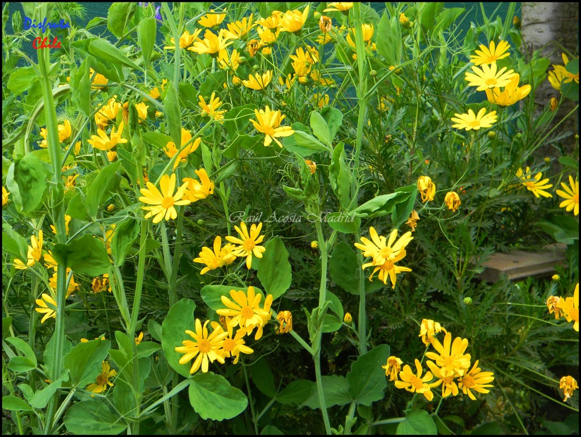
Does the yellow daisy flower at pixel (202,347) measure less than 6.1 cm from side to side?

Yes.

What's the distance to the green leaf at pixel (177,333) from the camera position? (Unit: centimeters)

The camera is 80.5 cm from the green leaf at pixel (177,333).

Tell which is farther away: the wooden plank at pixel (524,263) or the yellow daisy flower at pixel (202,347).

The wooden plank is deeper.

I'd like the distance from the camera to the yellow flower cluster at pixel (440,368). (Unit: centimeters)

84.1 cm.

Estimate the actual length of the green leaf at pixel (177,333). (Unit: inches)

2.7 in or so.

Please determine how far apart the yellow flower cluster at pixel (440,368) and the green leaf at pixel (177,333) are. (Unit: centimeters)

Close to 26.7 cm.

